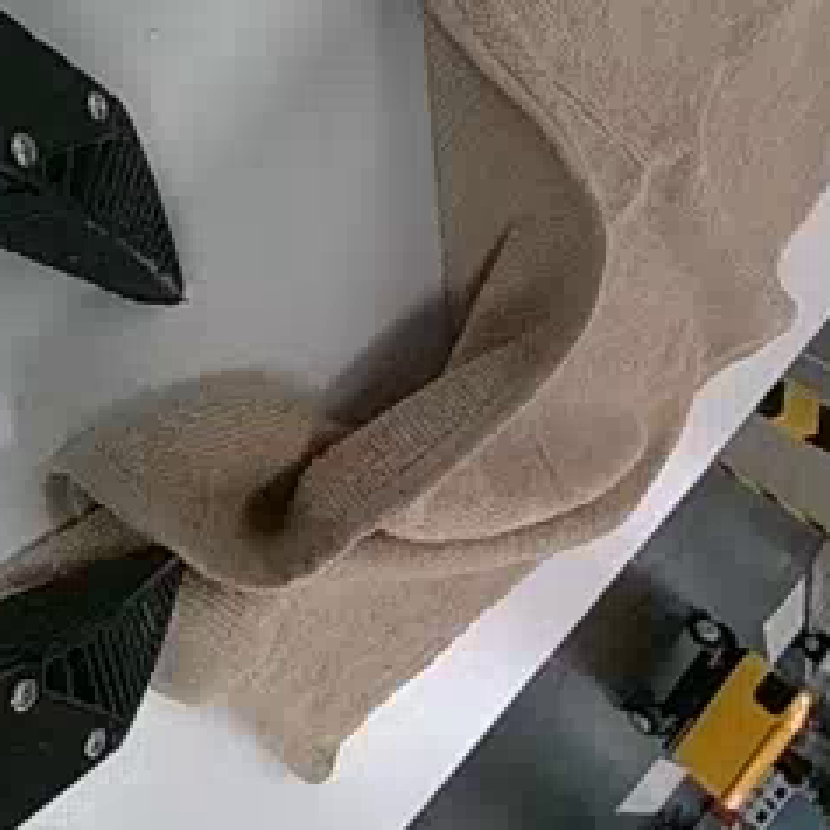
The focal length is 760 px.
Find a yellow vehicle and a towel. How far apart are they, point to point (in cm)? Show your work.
Yellow vehicle: at (730, 719), depth ≈ 404.0 cm
Towel: at (653, 120), depth ≈ 29.1 cm
Gap across the image ≈ 221.9 cm
Depth gap = 404.0 - 29.1 = 374.9 cm
Total distance = √(gap across the image² + depth gap²) = √(221.9² + 374.9²) = 435.6 cm
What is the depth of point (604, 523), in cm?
40.9
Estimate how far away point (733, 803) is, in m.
4.00
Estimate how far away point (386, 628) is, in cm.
35.5
